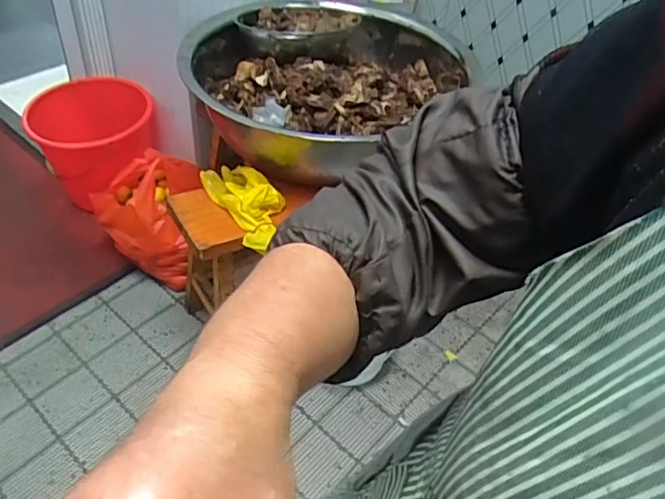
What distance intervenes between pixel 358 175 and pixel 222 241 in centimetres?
94.3

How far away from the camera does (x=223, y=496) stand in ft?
0.546

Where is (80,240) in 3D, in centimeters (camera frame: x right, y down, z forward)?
(-86.0, -3.2, 192.0)

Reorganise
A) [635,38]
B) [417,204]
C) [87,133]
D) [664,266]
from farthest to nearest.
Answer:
[87,133] > [417,204] > [635,38] > [664,266]

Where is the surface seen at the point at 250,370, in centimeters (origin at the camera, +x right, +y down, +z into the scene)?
(-3.0, 4.4, 20.6)

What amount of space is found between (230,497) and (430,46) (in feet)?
5.865

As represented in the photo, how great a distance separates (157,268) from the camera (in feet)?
5.568

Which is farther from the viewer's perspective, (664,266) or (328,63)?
(328,63)

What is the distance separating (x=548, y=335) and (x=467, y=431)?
0.069 metres

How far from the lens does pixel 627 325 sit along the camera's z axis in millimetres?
202

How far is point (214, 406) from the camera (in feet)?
0.614

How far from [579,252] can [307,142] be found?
0.999 metres

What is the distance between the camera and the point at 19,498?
124.9 centimetres

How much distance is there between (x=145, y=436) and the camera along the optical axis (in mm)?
173

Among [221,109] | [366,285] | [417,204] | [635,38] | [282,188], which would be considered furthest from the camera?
[282,188]

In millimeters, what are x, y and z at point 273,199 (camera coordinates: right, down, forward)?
(-132, -112, 1270)

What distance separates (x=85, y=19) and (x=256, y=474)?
2220 millimetres

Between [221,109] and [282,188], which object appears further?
[282,188]

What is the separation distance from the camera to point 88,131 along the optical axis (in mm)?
1745

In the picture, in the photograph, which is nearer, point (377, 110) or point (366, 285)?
point (366, 285)

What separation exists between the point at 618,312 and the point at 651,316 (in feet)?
0.037

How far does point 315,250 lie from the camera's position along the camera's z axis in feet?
0.897

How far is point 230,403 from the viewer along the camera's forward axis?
191mm
